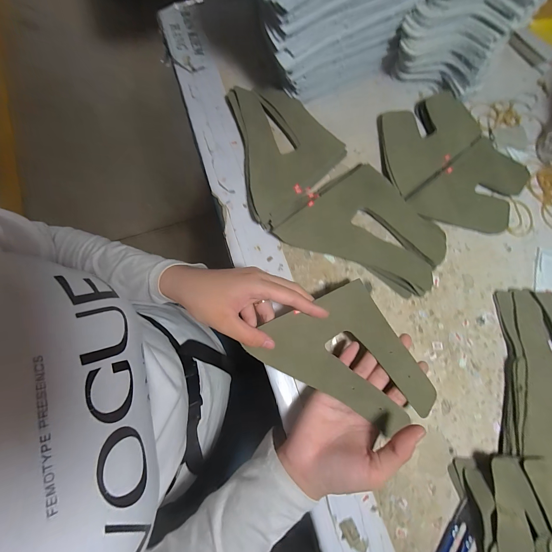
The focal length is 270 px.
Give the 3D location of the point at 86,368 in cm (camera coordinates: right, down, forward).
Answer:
(-12.4, 6.1, 17.9)

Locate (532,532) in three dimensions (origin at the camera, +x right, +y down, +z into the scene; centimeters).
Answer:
(23.9, 23.9, 25.6)

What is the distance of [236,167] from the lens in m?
0.35

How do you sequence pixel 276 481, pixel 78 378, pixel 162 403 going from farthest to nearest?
pixel 162 403, pixel 276 481, pixel 78 378

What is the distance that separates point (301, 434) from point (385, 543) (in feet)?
0.47

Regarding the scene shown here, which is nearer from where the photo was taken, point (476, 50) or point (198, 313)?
point (198, 313)

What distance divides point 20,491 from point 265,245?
0.27 meters

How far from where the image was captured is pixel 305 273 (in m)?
0.32

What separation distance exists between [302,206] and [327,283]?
0.311ft

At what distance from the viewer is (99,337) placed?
0.635 ft

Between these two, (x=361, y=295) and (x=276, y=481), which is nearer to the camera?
(x=276, y=481)

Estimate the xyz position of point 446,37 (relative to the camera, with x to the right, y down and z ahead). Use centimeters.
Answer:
(19.1, -26.8, 30.7)

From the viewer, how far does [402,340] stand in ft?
0.89

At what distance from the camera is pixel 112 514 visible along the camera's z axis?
16.1 cm

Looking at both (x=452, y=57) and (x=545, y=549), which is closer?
(x=545, y=549)

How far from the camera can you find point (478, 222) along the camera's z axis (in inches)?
13.26

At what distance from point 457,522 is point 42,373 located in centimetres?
37.4

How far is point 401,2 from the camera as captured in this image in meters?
0.28

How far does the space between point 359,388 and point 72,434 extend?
22.6cm

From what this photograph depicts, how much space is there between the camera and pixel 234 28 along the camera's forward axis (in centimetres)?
40.6

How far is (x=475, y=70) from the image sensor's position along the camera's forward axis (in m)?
0.32

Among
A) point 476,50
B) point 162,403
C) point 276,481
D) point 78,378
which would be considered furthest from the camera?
point 476,50

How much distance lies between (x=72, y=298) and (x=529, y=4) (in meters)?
0.48
